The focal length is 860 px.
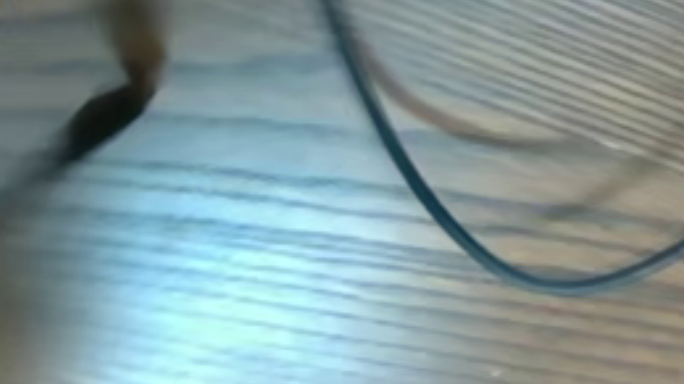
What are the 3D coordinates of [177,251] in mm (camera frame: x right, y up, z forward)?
(-48, -17, 249)

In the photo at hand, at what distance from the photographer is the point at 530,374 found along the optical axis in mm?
274

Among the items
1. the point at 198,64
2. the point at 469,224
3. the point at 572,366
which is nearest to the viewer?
the point at 198,64

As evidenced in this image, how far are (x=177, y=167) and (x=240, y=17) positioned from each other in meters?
0.047

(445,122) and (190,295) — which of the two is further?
(190,295)

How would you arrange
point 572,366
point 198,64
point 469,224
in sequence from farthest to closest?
1. point 572,366
2. point 469,224
3. point 198,64

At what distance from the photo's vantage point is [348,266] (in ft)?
0.831

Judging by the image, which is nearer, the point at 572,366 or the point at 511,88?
the point at 511,88

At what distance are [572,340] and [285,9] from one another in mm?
137

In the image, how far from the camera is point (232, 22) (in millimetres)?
218

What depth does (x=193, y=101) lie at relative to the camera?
0.747ft

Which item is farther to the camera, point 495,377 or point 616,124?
point 495,377

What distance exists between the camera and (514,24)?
0.722ft

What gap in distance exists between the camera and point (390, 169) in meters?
0.239

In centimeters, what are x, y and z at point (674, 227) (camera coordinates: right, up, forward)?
(9.8, -1.0, 25.0)

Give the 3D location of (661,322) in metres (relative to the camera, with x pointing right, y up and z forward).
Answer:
(0.099, -0.040, 0.266)

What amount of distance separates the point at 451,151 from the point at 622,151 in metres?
0.048

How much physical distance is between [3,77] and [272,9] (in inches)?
2.87

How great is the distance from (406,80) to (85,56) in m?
0.084

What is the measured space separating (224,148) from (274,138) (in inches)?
0.56

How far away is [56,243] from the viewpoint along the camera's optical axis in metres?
0.247

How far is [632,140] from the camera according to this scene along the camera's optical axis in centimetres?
23.6

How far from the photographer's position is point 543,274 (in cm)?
25.7
